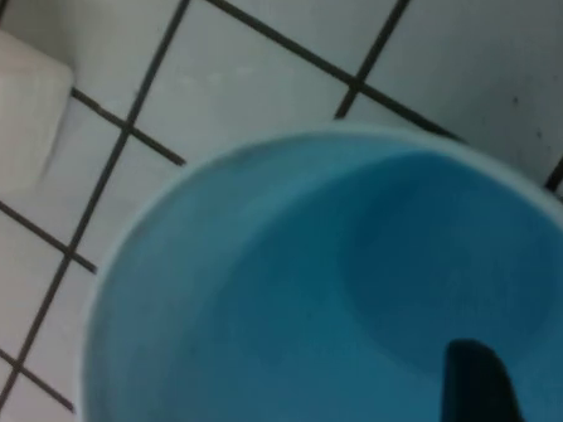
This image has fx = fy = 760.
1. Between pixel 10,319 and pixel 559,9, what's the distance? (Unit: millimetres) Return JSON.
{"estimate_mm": 186}
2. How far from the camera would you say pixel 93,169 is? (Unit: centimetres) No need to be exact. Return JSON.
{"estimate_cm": 23}
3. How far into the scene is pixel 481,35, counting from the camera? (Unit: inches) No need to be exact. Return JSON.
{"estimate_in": 7}
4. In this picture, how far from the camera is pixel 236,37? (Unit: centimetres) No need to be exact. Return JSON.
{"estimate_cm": 21}
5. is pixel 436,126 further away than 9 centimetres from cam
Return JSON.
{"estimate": true}
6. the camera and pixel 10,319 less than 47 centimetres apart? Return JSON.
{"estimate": true}
